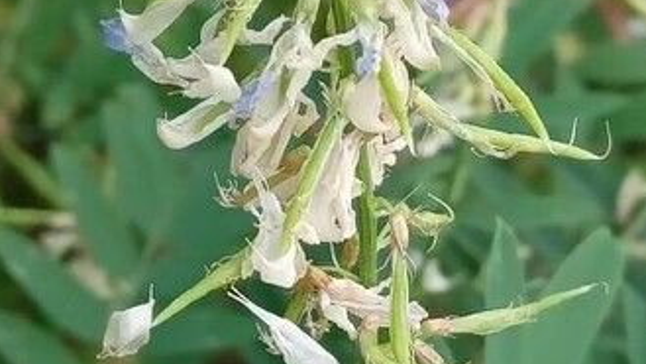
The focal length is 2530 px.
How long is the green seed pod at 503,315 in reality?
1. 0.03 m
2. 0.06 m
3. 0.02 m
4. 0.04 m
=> 3
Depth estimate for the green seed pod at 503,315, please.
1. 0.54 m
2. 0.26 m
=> 2
